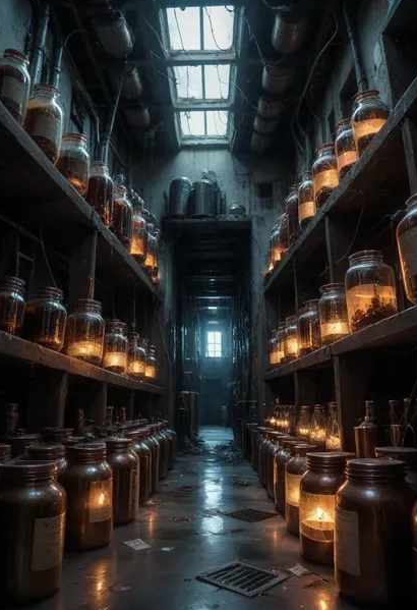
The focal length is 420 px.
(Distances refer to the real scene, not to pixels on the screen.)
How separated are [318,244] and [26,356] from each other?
303 cm

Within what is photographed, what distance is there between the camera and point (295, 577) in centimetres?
210

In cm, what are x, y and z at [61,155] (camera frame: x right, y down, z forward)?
(-122, -124, 345)

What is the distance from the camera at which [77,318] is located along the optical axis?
11.3 ft

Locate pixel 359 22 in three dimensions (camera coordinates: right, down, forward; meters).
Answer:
(1.73, -3.24, 4.74)

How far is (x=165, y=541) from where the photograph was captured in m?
2.74

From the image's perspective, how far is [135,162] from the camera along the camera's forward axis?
8.55 meters

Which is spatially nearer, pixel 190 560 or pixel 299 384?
pixel 190 560

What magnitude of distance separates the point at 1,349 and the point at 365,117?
2777 mm

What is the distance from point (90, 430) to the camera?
3.57 meters

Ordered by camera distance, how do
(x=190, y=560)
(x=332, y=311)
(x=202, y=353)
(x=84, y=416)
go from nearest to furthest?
(x=190, y=560) → (x=332, y=311) → (x=84, y=416) → (x=202, y=353)

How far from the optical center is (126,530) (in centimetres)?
299

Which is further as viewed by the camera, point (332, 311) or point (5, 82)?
point (332, 311)

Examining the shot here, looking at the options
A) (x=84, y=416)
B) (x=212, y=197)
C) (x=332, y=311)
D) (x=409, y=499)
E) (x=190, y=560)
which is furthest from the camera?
(x=212, y=197)

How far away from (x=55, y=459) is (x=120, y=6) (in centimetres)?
570

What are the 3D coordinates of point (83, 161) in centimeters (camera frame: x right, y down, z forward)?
(-106, -122, 354)

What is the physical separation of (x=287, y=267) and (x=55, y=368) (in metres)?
3.36

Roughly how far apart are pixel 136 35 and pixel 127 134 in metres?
2.14

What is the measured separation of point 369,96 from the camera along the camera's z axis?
306 centimetres

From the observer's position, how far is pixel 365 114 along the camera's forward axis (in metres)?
2.96

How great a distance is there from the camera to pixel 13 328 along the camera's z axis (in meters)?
2.40

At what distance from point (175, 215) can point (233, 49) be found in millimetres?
3027

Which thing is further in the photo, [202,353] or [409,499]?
[202,353]
